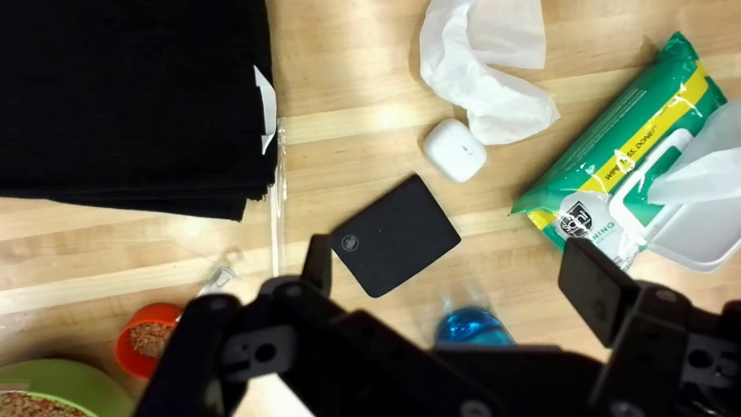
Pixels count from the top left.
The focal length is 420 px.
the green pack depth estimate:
41.3 centimeters.
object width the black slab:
11.8 centimeters.
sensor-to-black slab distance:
45.2 centimeters.
